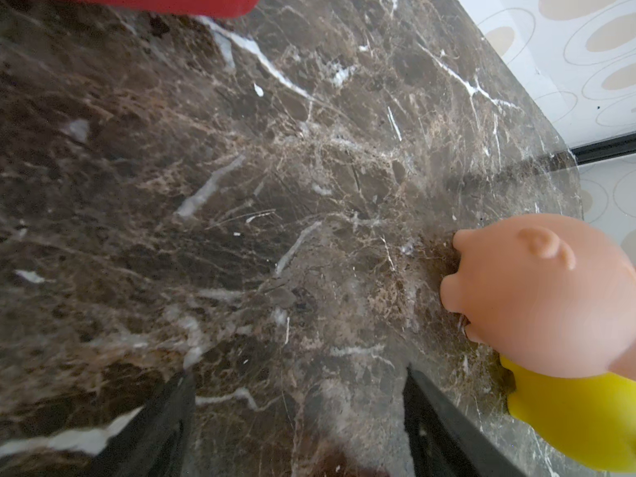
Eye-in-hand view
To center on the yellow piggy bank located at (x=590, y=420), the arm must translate right.
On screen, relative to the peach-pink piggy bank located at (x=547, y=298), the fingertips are lower.
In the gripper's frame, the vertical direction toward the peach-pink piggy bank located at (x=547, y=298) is down.
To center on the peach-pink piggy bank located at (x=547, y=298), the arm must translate right.
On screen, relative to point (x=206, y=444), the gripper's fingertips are higher.
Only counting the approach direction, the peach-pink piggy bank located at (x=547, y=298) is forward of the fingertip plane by 7.4 cm.
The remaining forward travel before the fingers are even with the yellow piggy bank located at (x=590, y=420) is 7.1 cm.
